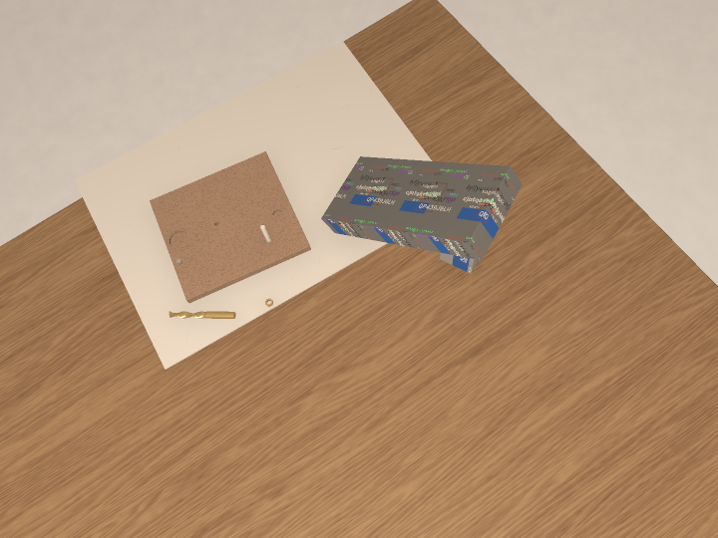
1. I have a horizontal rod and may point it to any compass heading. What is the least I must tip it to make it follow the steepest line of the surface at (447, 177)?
around 33 degrees
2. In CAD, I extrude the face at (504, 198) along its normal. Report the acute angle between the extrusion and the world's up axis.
around 57 degrees
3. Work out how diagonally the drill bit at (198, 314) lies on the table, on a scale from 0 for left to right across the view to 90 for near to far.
around 2 degrees
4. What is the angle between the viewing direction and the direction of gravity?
around 23 degrees
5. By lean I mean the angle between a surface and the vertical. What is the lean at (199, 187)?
around 90 degrees
